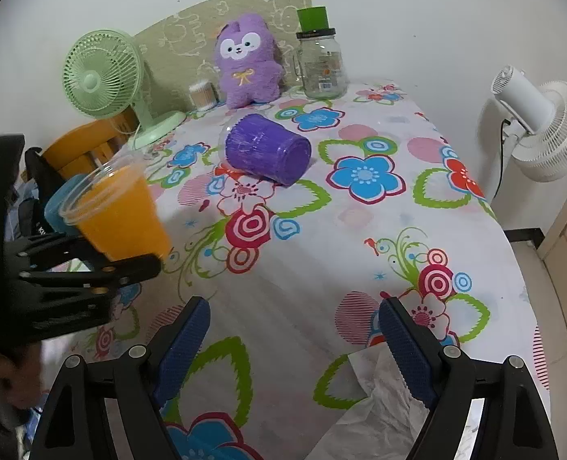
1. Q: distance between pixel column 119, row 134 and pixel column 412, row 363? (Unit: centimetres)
84.5
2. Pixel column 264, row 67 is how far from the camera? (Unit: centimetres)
42.6
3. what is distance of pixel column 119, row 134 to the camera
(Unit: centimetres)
61.0
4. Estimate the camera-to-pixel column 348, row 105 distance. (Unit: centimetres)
38.0
